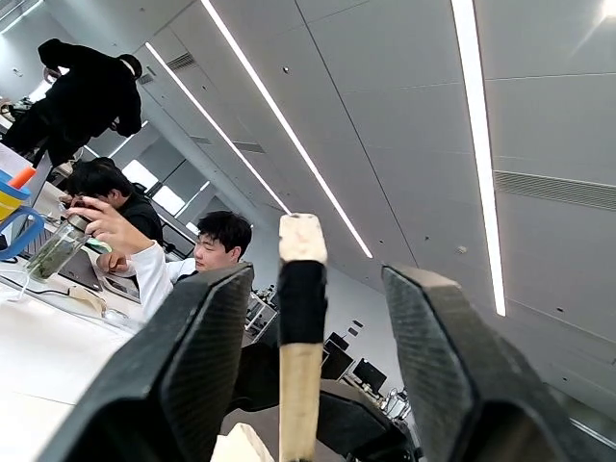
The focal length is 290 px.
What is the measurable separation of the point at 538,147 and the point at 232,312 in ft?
7.82

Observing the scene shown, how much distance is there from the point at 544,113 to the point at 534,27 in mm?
475

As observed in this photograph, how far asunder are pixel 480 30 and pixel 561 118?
0.67 metres

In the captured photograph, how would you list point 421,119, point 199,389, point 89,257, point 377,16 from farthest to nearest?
point 421,119 > point 377,16 > point 89,257 > point 199,389

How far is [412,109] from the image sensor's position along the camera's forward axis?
2.22 m

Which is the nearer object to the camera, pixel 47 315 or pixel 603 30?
pixel 47 315

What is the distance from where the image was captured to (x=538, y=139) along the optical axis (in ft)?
5.95

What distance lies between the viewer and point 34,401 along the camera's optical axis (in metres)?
0.39

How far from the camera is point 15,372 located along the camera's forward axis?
0.41 meters

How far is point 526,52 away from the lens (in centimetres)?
149.4

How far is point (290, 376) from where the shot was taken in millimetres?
88

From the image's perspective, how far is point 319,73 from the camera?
2.51m

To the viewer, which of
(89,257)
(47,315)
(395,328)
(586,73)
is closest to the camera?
(395,328)

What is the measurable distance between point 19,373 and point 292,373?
21.80 inches

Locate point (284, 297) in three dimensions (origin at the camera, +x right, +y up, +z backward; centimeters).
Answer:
(-0.8, -1.3, -8.0)

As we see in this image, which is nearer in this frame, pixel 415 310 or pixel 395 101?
pixel 415 310

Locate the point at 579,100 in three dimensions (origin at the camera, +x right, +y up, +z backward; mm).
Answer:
(1393, 797, -1514)

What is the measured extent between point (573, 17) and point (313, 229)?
195.5 centimetres

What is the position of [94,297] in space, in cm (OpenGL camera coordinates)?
(-57.7, -12.0, -76.8)

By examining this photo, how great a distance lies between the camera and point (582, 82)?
144.1 centimetres

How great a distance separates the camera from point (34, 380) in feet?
1.40

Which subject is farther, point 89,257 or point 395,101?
point 395,101

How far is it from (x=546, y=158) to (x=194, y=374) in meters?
2.45
